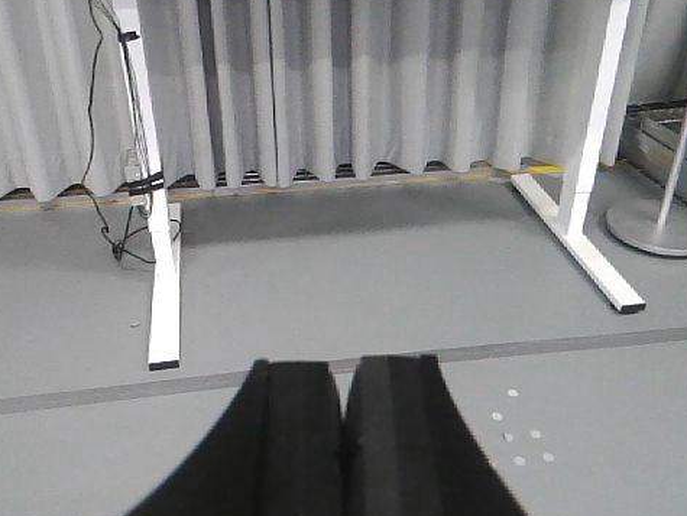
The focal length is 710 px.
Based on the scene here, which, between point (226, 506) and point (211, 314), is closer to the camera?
point (226, 506)

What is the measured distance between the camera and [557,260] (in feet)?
5.868

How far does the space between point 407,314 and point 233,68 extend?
82.7 cm

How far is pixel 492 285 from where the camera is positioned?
169.9 cm

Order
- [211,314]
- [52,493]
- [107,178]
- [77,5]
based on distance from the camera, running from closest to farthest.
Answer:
1. [52,493]
2. [211,314]
3. [77,5]
4. [107,178]

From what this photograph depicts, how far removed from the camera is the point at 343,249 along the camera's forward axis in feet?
6.026

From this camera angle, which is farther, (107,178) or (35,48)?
(107,178)

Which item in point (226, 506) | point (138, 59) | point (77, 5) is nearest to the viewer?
point (226, 506)

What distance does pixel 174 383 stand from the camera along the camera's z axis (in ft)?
4.647

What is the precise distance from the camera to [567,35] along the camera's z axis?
2021 mm

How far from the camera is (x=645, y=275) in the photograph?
1736 mm

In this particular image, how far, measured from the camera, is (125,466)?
1239mm

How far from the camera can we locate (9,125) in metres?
1.921

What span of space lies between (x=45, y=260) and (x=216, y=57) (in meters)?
0.678

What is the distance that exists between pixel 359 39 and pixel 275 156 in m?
0.406

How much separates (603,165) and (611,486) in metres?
1.283

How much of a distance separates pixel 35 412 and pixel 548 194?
147.1 centimetres

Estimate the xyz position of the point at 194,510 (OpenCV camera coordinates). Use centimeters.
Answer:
(-1.5, 2.6, 7.4)

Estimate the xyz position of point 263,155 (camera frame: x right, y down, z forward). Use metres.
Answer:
(-0.229, -0.295, 2.033)

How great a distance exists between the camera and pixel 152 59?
6.115 feet

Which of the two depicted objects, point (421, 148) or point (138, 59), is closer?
point (138, 59)

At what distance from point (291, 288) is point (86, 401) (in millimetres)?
526

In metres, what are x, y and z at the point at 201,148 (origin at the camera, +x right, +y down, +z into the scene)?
(-0.399, -0.309, 1.990)
